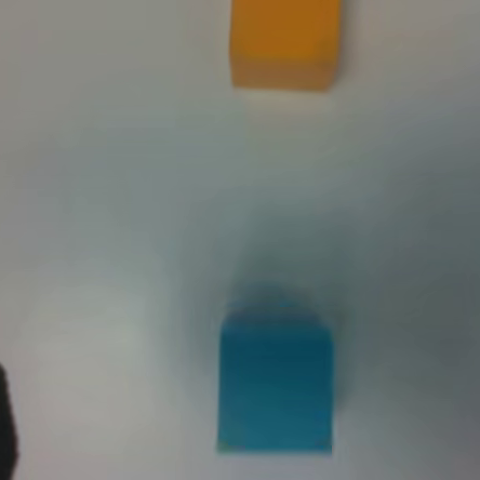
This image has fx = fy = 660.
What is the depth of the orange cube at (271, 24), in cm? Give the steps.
Physical size ≈ 4.0 cm
Edges: (231, 23), (340, 26)
Size in pixels = √((340 − 231)² + (26 − 23)²) = 109 px
Depth = focal length × physical size ÷ size in pixels = 660 × 4.0 ÷ 109 = 24.2 cm
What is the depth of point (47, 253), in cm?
26.9
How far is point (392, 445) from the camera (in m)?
0.26
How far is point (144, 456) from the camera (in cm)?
26.1
